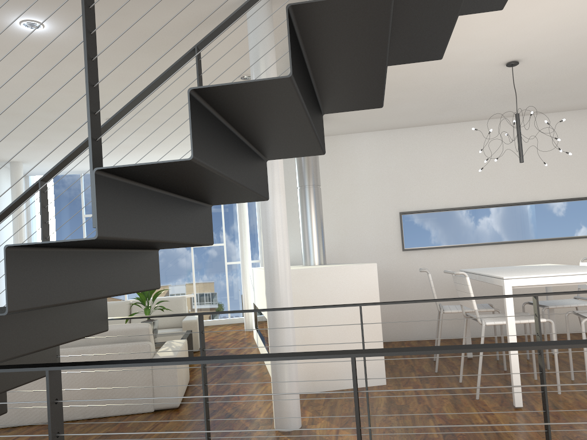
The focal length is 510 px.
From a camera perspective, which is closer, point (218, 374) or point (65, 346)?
point (65, 346)

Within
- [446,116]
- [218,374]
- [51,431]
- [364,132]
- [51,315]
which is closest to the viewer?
[51,431]

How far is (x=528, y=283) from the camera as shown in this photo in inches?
111

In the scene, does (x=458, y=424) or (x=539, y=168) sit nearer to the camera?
(x=458, y=424)

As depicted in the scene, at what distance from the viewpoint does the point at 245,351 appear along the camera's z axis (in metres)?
5.23

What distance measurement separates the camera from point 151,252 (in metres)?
2.08

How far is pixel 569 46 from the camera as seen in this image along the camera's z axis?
11.1 ft

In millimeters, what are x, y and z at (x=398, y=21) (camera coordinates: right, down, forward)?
(342, -689, 1652)

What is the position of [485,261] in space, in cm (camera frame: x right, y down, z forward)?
(195, 29, 516)

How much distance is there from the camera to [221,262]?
7.82 m

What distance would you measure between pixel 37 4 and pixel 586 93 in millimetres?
4372

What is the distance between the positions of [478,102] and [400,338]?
7.98 ft

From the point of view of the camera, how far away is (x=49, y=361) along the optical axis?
214 cm

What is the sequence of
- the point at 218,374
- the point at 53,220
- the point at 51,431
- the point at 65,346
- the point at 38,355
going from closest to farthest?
1. the point at 51,431
2. the point at 38,355
3. the point at 65,346
4. the point at 218,374
5. the point at 53,220

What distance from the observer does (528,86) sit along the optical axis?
419 cm

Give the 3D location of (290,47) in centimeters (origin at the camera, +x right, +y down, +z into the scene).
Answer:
(-1, -42, 116)

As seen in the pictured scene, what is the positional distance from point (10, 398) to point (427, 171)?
4.15 meters

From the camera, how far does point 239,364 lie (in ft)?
15.1

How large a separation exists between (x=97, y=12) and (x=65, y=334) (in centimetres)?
197

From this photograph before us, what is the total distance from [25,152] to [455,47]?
5.08 m

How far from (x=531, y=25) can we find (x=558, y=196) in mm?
2550

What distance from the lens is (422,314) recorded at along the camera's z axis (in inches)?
206

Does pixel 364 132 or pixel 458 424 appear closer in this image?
pixel 458 424
